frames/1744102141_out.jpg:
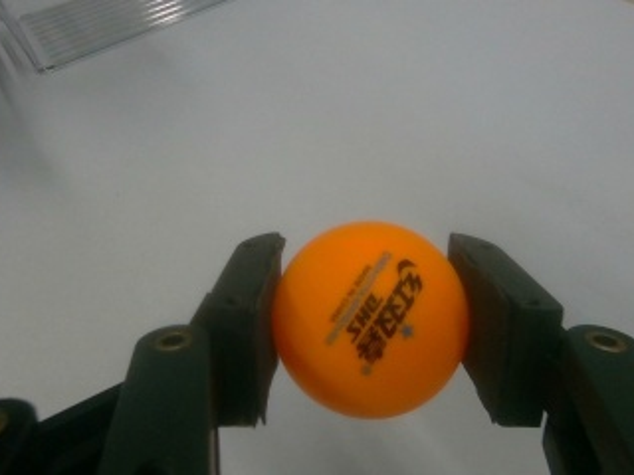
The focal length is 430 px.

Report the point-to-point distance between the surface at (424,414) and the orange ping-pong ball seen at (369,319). 9.8 cm
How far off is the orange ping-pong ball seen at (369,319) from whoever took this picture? 7.5 cm
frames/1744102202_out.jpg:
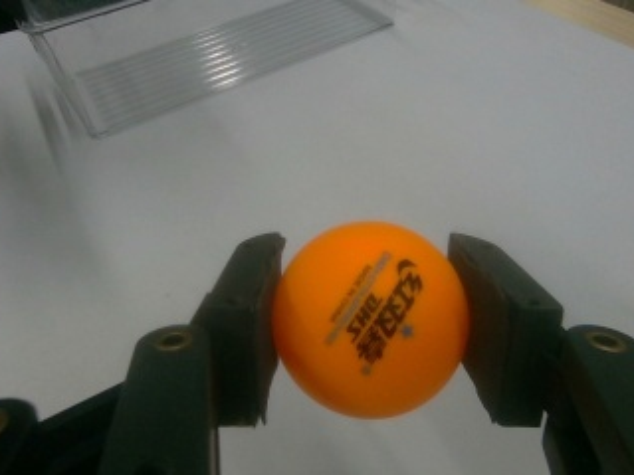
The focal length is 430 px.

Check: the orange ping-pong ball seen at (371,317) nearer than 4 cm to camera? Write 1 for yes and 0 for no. 0
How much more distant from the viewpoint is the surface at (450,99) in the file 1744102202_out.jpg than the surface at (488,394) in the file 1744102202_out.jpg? 21.2 cm
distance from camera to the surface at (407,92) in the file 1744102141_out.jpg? 26.3 cm
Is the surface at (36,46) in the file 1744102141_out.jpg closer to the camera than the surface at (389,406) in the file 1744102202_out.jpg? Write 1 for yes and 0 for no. 0
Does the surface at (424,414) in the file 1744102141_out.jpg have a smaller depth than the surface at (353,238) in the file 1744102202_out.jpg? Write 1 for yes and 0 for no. 0
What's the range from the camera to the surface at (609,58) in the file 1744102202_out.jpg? 30.5 cm
